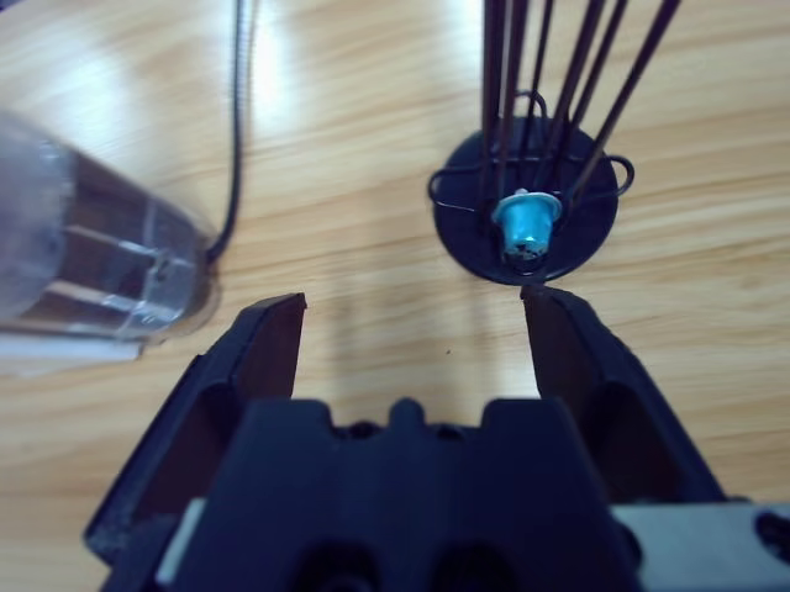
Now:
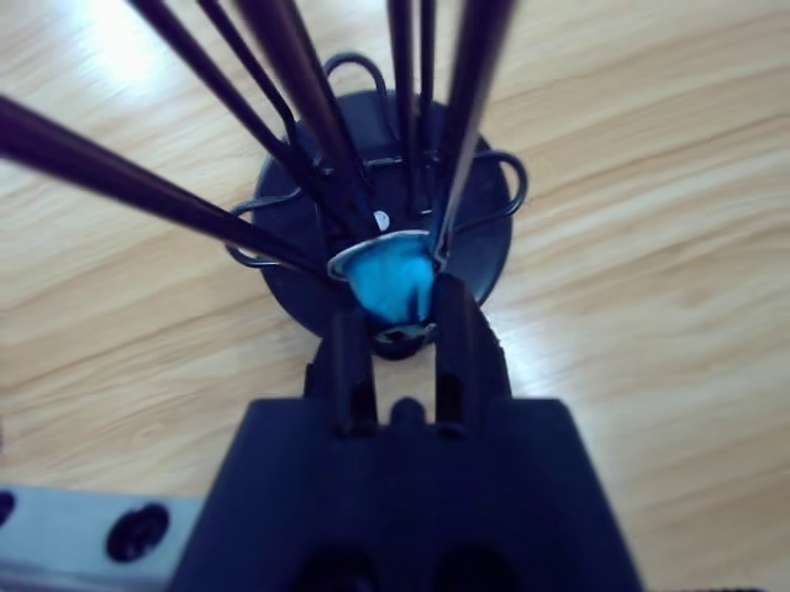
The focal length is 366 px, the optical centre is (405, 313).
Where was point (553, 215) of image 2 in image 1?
[646, 211]
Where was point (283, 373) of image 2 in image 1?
[429, 288]
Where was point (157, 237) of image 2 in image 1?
[369, 188]
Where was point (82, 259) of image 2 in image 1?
[312, 197]
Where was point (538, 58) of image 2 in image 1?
[648, 109]
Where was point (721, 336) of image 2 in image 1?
[768, 315]
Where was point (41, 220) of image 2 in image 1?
[290, 168]
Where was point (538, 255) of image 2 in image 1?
[631, 237]
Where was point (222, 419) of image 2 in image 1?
[381, 314]
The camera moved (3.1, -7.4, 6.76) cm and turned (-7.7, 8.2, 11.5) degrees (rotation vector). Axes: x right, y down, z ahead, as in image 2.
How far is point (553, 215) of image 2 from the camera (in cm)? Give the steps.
In image 1: (646, 211)
Lens distortion: small
Corrected for the turn = (646, 211) rotated by (7.7, -8.2, -11.5) degrees = (559, 125)
Shift in y = 125 − 215 = -90 px
Pixels from centre = 125 − 313 = -188 px
Depth = (focal length × move down − pixels from centre × move ahead) / shift = (366 × (-7.4) − (-188) × 6.76) / (-90) = (-2708.4 − (-1270.88)) / (-90) = -1437.52 / (-90) = 16.0 cm
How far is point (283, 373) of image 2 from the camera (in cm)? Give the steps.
In image 1: (429, 288)
Lens distortion: small
Corrected for the turn = (429, 288) rotated by (7.7, -8.2, -11.5) degrees = (366, 239)
Shift in y = 239 − 373 = -134 px
Pixels from centre = 239 − 313 = -74 px
Depth = (focal length × move down − pixels from centre × move ahead) / shift = (366 × (-7.4) − (-74) × 6.76) / (-134) = (-2708.4 − (-500.24)) / (-134) = -2208.16 / (-134) = 16.5 cm
